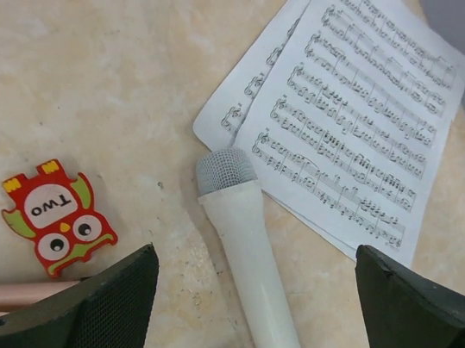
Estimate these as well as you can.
- Looking at a transparency of this image from the side where it reads correctly, is the red owl toy at pixel [53, 217] to the right or left?
- Left
- If every pixel's x were replaced by width minus x, which side would the red owl toy at pixel [53, 217] land on, left or right?
- Right
